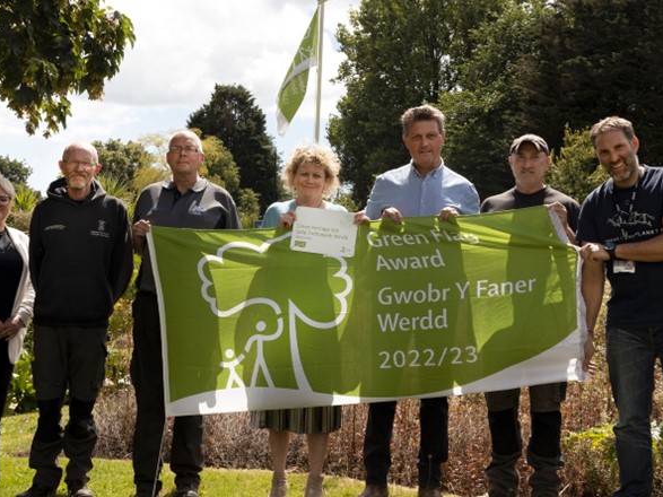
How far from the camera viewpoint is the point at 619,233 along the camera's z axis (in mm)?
5644

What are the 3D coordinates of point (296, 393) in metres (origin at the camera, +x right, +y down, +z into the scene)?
(-0.22, 0.93, 5.99)

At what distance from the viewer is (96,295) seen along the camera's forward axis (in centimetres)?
623

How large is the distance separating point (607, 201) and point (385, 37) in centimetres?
4465

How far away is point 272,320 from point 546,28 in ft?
120

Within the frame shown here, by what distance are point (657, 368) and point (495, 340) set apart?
11.6 feet

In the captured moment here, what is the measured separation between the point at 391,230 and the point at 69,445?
2.64 m

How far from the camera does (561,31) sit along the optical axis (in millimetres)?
39502

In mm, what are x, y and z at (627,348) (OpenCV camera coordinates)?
(1759, 594, 5570)

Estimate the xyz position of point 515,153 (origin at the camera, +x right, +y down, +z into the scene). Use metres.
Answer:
(1.19, -0.62, 6.04)

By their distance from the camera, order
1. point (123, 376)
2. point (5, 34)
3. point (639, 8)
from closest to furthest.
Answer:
1. point (5, 34)
2. point (123, 376)
3. point (639, 8)

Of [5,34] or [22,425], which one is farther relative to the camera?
[22,425]

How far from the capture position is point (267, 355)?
19.7 ft

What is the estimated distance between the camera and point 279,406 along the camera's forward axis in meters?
5.96

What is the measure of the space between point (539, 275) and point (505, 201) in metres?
0.55

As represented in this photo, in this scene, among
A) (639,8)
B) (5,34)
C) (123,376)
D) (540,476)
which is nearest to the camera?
(540,476)

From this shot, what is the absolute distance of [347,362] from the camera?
6060 millimetres

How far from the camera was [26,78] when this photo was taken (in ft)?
23.4

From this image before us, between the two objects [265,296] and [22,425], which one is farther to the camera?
[22,425]

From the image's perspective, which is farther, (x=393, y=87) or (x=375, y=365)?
(x=393, y=87)

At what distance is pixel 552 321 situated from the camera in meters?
6.15

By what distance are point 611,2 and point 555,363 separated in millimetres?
34328

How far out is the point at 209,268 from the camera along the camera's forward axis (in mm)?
6057
